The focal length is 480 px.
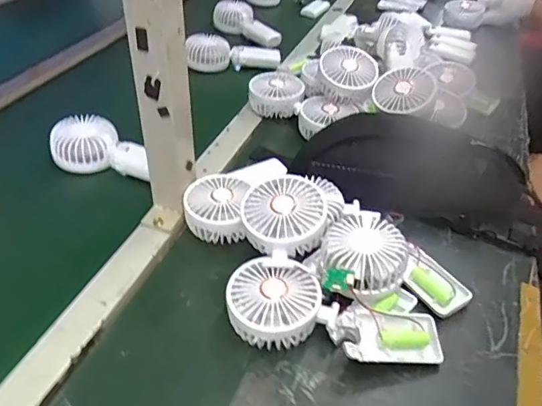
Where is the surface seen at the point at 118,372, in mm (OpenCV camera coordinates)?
(-135, 150, 424)

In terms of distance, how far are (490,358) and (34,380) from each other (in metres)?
0.404

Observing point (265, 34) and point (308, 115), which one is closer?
point (308, 115)

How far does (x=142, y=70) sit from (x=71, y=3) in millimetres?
913

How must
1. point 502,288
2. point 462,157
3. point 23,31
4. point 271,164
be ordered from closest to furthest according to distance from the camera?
point 502,288 → point 462,157 → point 271,164 → point 23,31

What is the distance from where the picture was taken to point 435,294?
48.8cm

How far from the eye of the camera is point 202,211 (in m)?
0.534

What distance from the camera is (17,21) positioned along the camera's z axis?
4.008 feet

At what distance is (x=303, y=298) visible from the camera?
445 mm

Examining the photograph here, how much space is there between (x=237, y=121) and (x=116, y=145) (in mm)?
183

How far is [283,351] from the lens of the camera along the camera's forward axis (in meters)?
0.445

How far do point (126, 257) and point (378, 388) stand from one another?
289 mm

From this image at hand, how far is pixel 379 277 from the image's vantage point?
46.4 cm

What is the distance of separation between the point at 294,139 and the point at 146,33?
312 mm

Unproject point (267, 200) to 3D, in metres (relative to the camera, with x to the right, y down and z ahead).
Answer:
(-0.003, -0.002, 0.486)

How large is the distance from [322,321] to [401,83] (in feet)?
1.253

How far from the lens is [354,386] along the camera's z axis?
422 millimetres

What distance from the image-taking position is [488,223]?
0.580 metres

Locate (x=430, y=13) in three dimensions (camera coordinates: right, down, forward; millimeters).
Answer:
(395, -471, 1186)

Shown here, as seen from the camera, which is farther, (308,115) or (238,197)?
(308,115)

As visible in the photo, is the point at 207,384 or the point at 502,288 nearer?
the point at 207,384

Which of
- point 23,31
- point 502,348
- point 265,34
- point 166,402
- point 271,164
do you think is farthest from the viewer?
point 23,31

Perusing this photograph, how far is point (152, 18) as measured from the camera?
430 mm
